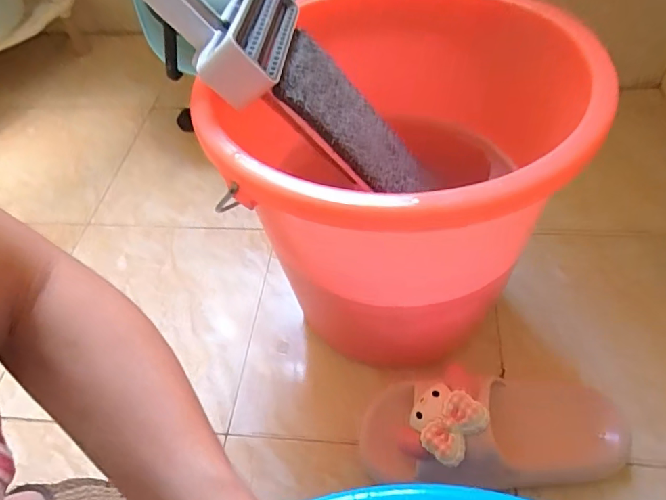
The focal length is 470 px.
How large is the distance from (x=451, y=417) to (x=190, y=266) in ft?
1.38

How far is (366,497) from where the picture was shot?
30.2 cm

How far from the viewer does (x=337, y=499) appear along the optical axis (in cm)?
30.2

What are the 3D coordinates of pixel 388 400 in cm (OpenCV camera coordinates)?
(5.9, 16.1, 49.4)

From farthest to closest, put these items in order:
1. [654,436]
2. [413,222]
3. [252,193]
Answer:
[654,436], [252,193], [413,222]

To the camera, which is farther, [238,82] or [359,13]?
[359,13]

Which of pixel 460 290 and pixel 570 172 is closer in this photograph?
pixel 570 172

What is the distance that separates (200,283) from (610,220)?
561 mm

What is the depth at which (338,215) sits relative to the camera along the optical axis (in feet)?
0.96

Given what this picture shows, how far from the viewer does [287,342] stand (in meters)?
0.57

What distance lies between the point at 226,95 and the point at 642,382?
50.3 centimetres

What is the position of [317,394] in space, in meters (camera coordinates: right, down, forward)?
(-0.017, 0.163, 0.527)

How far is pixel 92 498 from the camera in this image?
451 mm

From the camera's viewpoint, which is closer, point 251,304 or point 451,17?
point 451,17

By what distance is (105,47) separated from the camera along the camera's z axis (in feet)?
3.48

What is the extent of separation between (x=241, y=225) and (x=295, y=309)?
17.4 cm

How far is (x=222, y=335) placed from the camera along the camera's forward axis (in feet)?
1.96

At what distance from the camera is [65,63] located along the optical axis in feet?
3.34

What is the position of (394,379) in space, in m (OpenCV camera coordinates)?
(0.068, 0.142, 0.509)

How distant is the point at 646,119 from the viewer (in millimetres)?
710

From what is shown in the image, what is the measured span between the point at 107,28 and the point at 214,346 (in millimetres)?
887

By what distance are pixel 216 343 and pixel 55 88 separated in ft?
2.33

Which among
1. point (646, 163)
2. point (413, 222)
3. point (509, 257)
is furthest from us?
point (646, 163)
